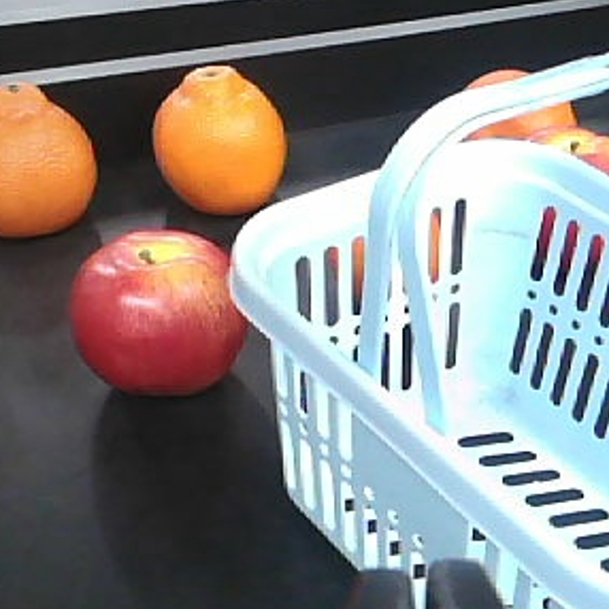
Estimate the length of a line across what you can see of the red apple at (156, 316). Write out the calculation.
True size ~ 9.4 cm
Opposite edges: (131, 232), (180, 395)
Apparent size = sqrt((180 - 131)**2 + (395 - 232)**2) = 170 px
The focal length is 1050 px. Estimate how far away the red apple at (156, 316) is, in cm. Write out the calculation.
Depth = focal length * true size / apparent size = 1050 * 9.4 / 170 = 58.1 cm
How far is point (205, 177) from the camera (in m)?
0.707
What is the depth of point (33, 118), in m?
0.666
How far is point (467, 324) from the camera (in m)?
0.581
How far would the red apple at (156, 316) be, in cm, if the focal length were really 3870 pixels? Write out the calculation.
Depth = focal length * true size / apparent size = 3870 * 9.4 / 170 = 214.0 cm
